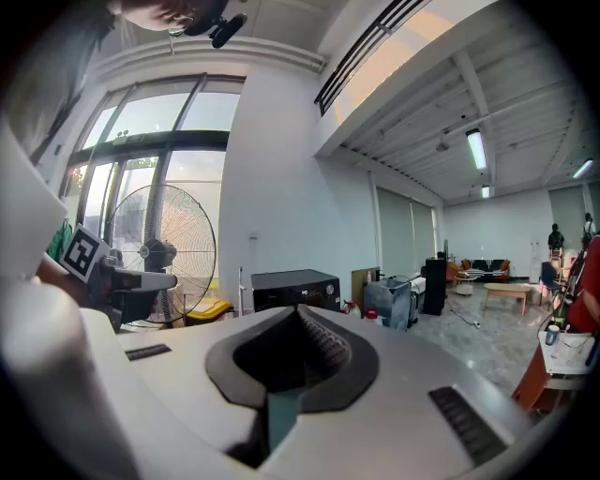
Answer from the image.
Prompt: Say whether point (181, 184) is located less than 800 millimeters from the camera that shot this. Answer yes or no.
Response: No

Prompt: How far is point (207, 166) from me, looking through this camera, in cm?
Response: 168.2 centimeters from the camera.

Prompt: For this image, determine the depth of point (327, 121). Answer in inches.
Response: 59.9 inches or so.

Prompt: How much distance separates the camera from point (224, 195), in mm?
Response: It's about 1437 millimeters away.

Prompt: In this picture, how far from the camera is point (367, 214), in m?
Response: Maybe 2.254 meters.

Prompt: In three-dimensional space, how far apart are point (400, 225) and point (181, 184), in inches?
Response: About 169.5 inches apart.

